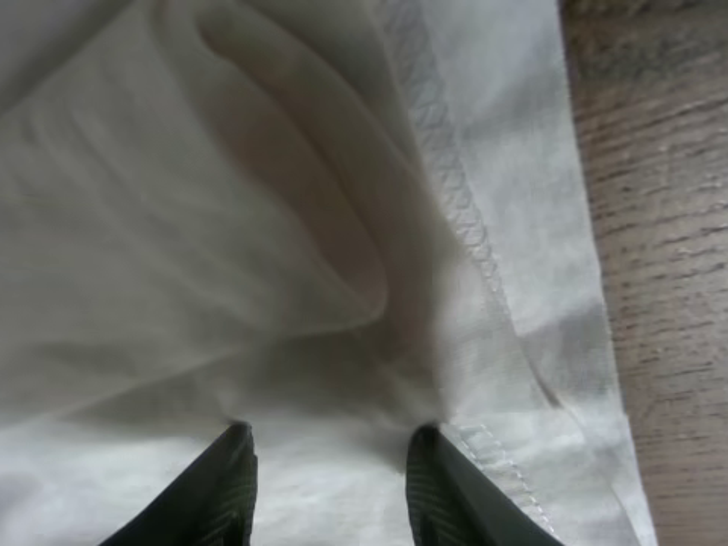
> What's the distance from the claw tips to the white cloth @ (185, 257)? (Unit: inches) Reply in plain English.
Around 1.8 inches, I'd say.
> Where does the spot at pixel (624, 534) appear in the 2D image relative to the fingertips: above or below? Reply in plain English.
The spot at pixel (624, 534) appears below the fingertips in the 2D image.
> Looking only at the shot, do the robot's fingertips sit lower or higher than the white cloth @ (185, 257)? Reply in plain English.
In the shot, the robot's fingertips appear lower than the white cloth @ (185, 257).
